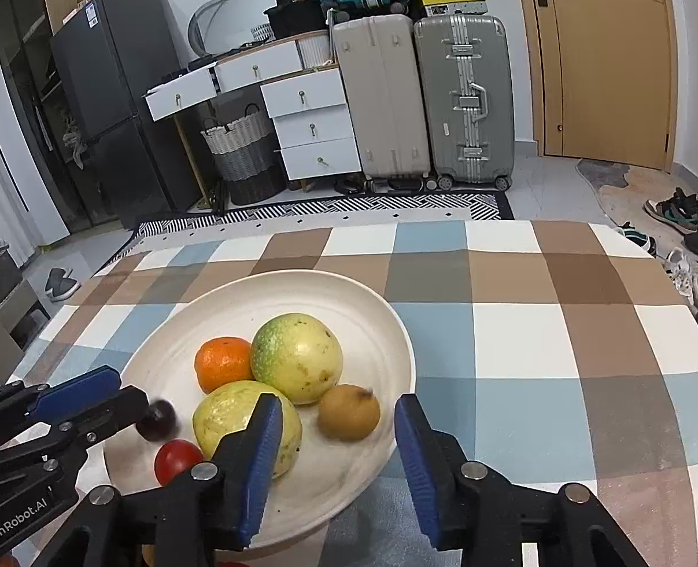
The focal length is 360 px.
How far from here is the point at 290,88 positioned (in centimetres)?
153.7

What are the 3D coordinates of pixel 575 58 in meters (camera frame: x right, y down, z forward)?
(1.517, -1.559, 1.670)

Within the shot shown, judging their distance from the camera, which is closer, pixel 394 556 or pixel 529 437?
pixel 394 556

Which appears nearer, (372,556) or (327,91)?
(372,556)

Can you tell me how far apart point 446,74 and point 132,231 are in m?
2.35

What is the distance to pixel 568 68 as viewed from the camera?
1.73 m

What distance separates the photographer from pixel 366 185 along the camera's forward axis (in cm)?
180.2

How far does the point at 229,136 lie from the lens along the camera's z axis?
5.801 feet

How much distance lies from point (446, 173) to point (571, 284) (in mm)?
1580

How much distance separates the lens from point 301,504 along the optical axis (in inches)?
6.30

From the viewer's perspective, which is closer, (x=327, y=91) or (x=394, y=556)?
(x=394, y=556)

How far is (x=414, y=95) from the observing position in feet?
4.86

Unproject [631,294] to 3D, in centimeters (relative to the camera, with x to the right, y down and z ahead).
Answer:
(24.3, 0.2, 23.4)

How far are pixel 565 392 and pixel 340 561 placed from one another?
0.16m

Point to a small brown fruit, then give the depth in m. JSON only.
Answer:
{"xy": [349, 412], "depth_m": 0.176}

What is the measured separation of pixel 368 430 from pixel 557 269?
220mm

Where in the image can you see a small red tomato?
(178,461)

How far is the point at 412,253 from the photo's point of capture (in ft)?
1.08

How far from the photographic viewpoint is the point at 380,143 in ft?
5.42
